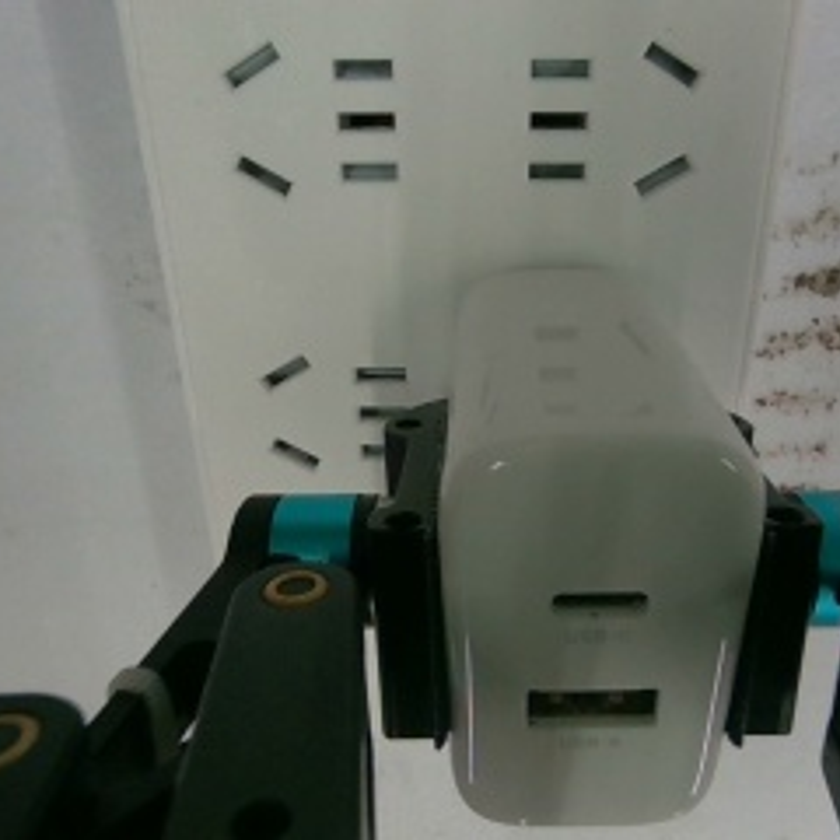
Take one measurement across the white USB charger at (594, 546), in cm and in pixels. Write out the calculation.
True size ≈ 2.8 cm
Edge pixels: (442, 546), (761, 546)
Size in the image = 761 − 442 = 319 px
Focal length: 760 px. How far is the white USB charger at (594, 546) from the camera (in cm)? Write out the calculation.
Distance from the camera = focal length × true size ÷ size in the image = 760 × 2.8 ÷ 319 = 6.7 cm
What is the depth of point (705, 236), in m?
0.11
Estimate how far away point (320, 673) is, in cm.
6.0
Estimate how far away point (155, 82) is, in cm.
9.8
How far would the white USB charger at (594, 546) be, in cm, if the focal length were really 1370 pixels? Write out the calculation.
Distance from the camera = focal length × true size ÷ size in the image = 1370 × 2.8 ÷ 319 = 12.0 cm
